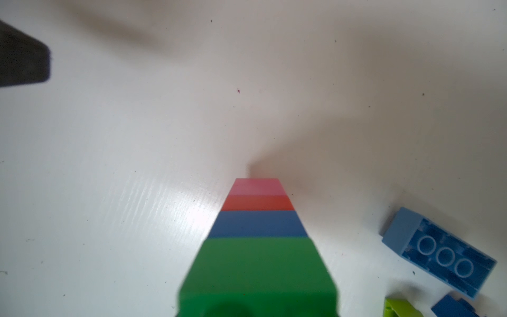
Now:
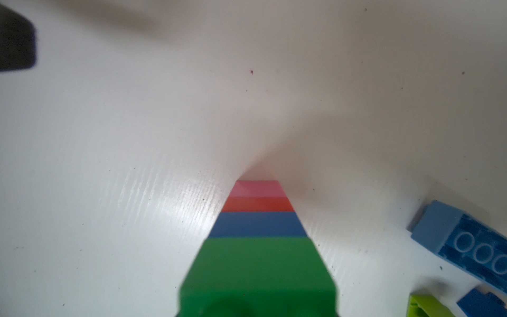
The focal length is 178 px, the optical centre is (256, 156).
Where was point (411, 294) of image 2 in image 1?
[386, 298]
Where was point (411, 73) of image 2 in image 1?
[376, 94]
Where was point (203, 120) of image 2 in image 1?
[196, 131]
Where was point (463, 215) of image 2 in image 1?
[423, 220]
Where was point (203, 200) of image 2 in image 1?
[194, 202]
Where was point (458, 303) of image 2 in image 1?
[432, 308]
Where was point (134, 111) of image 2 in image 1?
[138, 122]
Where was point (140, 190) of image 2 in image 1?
[139, 191]
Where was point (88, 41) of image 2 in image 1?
[104, 65]
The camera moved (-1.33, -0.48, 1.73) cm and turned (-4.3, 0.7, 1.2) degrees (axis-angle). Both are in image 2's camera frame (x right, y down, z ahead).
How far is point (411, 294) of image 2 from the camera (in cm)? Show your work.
Same point in image 1: (386, 298)
Lens distortion: small, but non-square pixels can throw off triangulation
Estimated depth ~ 13.9 cm
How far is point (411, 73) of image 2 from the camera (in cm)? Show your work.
Same point in image 1: (376, 94)
Lens distortion: small, but non-square pixels can throw off triangulation
Estimated depth ~ 12.4 cm
